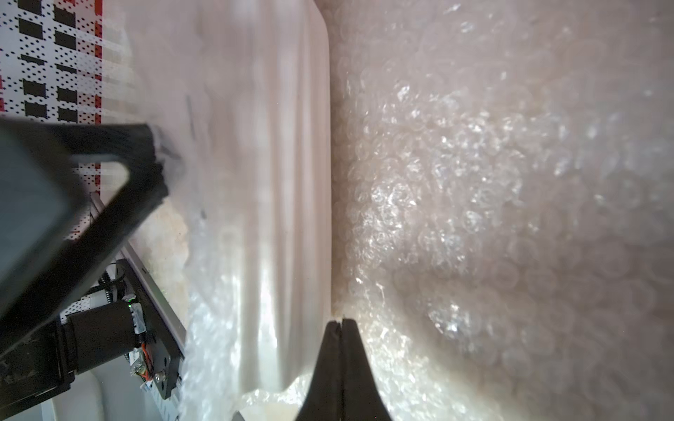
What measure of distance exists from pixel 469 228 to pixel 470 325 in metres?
0.038

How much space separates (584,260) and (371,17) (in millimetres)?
128

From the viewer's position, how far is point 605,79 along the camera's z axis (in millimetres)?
74

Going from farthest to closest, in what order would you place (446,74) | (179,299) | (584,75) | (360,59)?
(179,299) > (360,59) > (446,74) > (584,75)

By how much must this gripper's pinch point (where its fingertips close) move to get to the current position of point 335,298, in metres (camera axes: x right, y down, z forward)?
(-0.002, -0.001, 0.043)

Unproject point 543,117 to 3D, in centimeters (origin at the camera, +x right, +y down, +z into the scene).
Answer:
(7.2, -2.9, 8.2)

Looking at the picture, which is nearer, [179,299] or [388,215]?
[388,215]

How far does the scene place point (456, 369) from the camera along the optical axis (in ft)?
0.335

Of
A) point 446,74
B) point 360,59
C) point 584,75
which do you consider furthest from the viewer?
point 360,59

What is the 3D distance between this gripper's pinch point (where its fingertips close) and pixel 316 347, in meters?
0.019

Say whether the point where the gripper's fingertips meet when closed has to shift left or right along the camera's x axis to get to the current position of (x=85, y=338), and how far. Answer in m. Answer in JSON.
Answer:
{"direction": "left", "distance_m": 0.283}

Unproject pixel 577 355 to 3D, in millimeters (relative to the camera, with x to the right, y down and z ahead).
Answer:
(82, 47, 80)

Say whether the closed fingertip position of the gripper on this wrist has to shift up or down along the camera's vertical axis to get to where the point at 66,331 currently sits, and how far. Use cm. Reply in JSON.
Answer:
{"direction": "down", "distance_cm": 7.6}

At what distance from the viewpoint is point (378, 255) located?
12.0 centimetres

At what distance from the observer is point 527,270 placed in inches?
3.42

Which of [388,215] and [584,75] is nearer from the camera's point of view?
[584,75]

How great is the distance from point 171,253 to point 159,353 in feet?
0.354

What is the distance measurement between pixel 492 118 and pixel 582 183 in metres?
0.035

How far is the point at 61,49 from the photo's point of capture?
38.7 cm

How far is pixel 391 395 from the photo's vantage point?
119 mm

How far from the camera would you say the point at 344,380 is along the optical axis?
6.7 cm

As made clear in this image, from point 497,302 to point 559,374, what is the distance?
27 millimetres

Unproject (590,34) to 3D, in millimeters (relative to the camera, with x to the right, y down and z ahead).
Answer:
(80, -51, 75)

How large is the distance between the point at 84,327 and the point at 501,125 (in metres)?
0.421

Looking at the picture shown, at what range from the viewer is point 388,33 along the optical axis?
0.111 m

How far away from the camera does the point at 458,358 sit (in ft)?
0.332

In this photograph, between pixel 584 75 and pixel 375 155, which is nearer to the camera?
pixel 584 75
